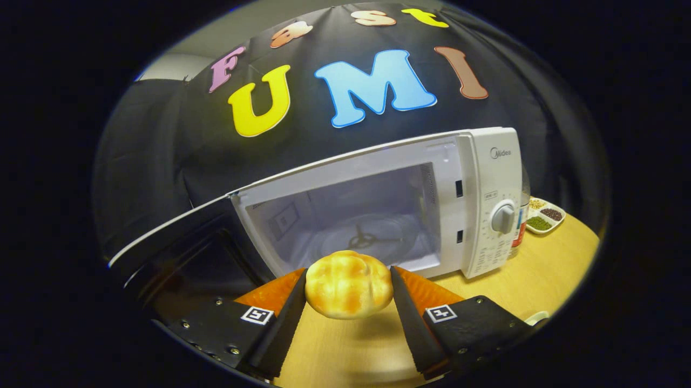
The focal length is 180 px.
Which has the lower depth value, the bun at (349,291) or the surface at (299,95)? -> bun at (349,291)
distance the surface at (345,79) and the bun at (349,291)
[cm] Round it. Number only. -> 61
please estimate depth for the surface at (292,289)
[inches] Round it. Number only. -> 4
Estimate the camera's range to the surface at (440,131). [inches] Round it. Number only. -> 18
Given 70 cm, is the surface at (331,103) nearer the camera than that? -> yes
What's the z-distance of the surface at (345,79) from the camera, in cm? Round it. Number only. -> 43
